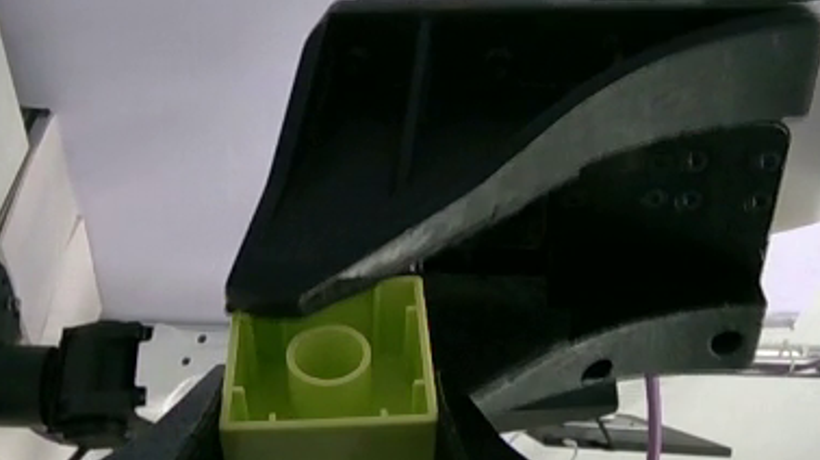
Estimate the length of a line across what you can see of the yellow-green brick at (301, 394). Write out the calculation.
Actual span ≈ 3.1 cm
Edge pixels: (222, 401), (432, 384)
Span in pixels = √((432 - 222)² + (401 - 384)²) = 211 px
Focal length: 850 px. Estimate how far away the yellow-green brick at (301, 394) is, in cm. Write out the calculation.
Distance from the camera = focal length · actual span / span in pixels = 850 · 3.1 / 211 = 12.5 cm
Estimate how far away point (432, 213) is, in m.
0.129
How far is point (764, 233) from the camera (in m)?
0.184
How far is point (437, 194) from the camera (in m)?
0.132
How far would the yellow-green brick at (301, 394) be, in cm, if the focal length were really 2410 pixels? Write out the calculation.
Distance from the camera = focal length · actual span / span in pixels = 2410 · 3.1 / 211 = 35.4 cm
